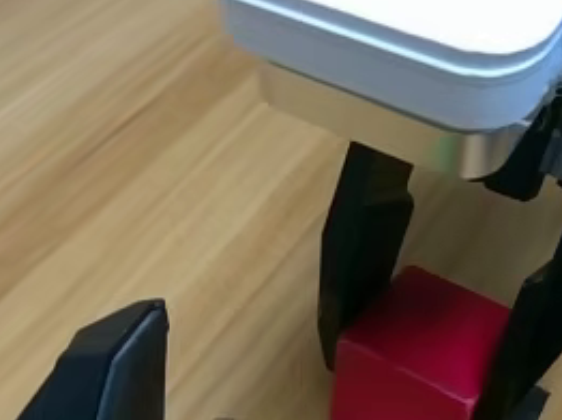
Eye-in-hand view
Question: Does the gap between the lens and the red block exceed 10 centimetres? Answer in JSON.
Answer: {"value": true}

